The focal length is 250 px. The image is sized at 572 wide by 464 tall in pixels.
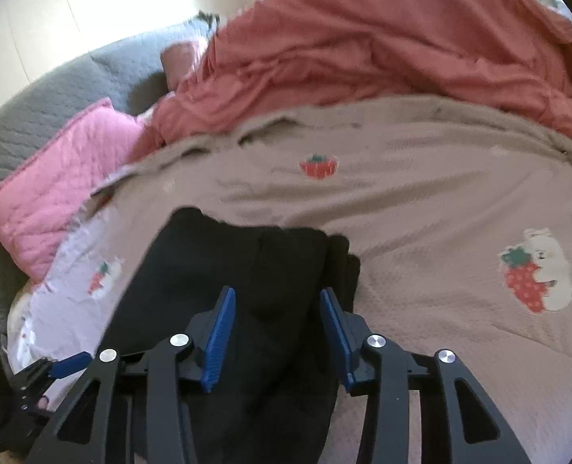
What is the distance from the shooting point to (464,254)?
0.585 ft

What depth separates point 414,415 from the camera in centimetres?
11.2

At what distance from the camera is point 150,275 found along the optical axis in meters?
0.20

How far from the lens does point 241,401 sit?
0.397 feet

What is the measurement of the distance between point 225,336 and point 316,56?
19.26 inches

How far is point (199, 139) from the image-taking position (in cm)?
49.5

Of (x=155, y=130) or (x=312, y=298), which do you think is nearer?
(x=312, y=298)

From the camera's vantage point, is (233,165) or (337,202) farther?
(233,165)

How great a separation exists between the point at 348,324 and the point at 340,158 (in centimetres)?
27.5

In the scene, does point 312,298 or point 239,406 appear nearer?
point 239,406

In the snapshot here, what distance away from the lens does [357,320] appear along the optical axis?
0.09 meters

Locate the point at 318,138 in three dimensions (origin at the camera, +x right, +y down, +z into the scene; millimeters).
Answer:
(54, -155, 385)

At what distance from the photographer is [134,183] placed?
0.50 metres

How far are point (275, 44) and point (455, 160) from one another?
40.9cm

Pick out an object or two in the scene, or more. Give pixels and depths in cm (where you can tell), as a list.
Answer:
- pink quilted cushion [59, 181]
- rumpled salmon-red duvet [400, 50]: 31.6 cm
- grey quilted cover [39, 102]

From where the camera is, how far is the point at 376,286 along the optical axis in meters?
0.20

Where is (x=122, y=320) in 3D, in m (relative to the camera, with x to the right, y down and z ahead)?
(-0.142, 0.078, 0.169)

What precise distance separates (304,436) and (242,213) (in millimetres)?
265
